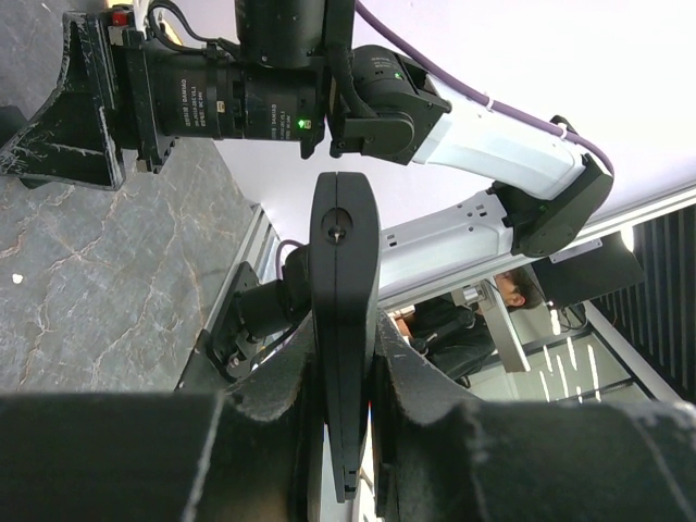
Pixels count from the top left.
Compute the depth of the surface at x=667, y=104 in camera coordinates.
Around 28.8 in.
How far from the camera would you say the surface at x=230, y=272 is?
It's about 22.3 in away.
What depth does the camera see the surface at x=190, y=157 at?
It's 22.9 in away.
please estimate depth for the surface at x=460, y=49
26.8 in, roughly.
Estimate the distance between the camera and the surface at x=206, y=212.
Looks like 22.1 in.
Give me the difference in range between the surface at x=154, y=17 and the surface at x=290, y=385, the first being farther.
Approximately 7.2 in.
